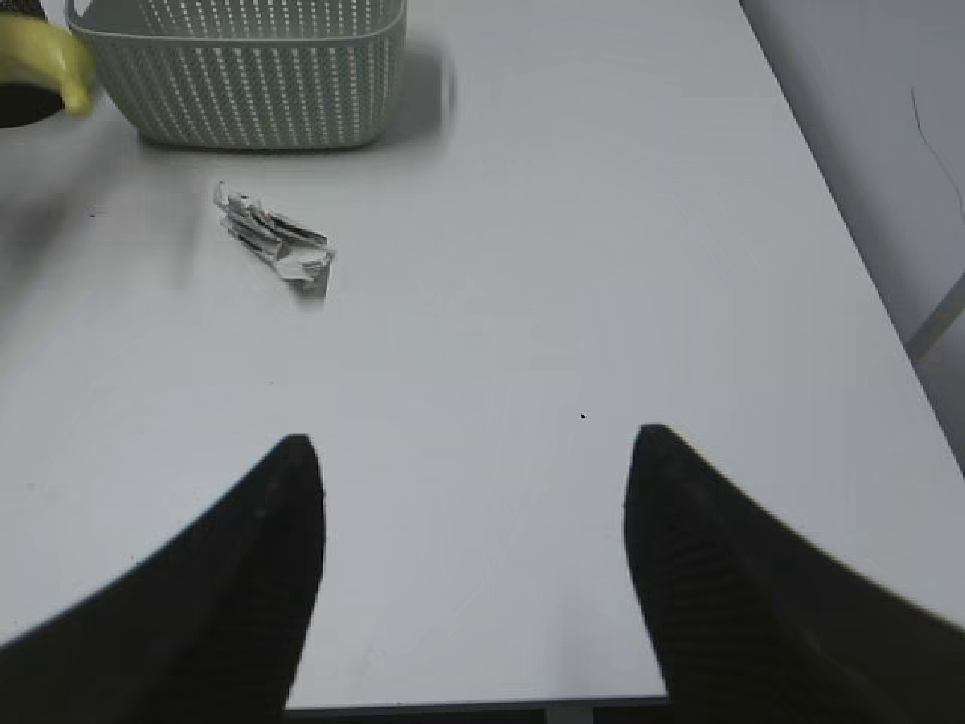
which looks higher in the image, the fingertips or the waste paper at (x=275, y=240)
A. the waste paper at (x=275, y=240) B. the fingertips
A. the waste paper at (x=275, y=240)
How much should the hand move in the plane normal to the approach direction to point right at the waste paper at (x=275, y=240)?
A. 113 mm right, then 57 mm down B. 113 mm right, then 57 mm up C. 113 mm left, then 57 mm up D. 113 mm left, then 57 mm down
D. 113 mm left, then 57 mm down
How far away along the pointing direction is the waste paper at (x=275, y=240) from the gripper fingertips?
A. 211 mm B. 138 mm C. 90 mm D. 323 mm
D. 323 mm
